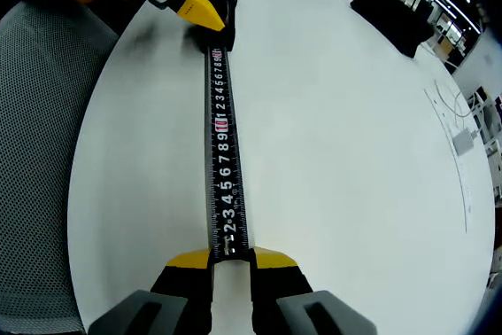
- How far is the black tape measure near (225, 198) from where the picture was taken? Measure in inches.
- Depth: 5.1 inches.
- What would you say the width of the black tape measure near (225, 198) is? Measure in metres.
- roughly 0.025 metres
